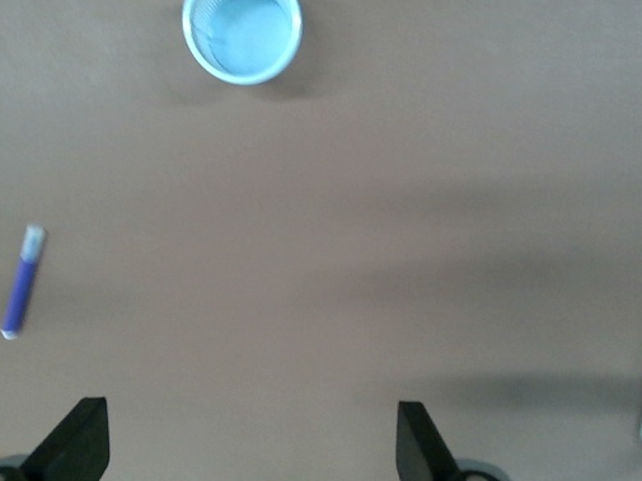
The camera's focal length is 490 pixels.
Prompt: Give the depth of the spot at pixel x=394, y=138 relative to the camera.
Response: About 0.500 m.

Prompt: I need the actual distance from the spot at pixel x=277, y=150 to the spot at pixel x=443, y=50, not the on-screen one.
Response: About 0.187 m.

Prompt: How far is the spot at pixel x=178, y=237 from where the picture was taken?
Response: About 0.515 m.

